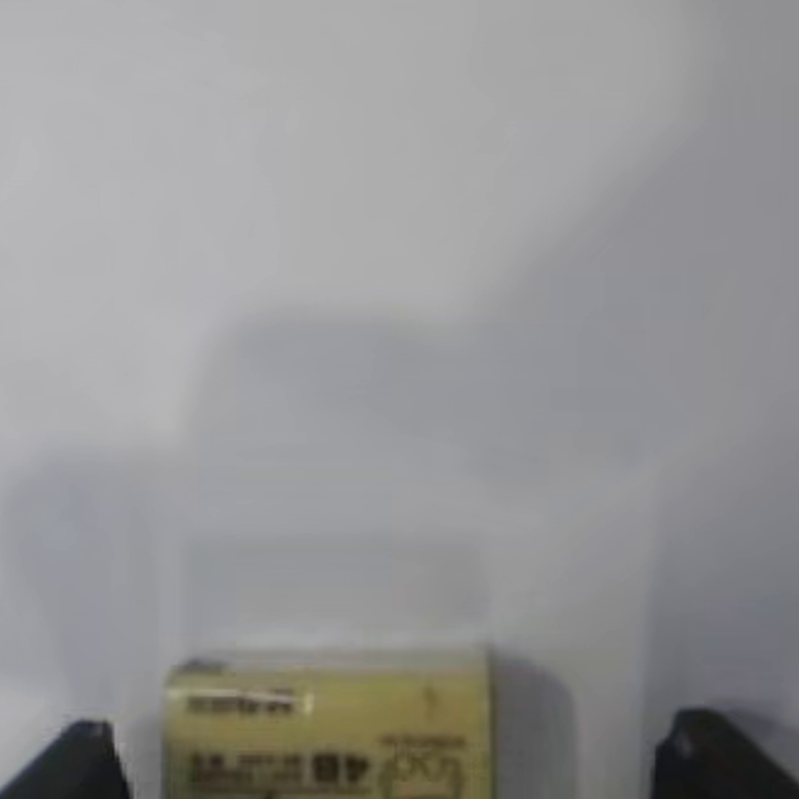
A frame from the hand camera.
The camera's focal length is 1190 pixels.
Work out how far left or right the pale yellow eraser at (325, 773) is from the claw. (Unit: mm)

6 millimetres to the left

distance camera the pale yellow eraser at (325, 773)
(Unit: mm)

~114 millimetres

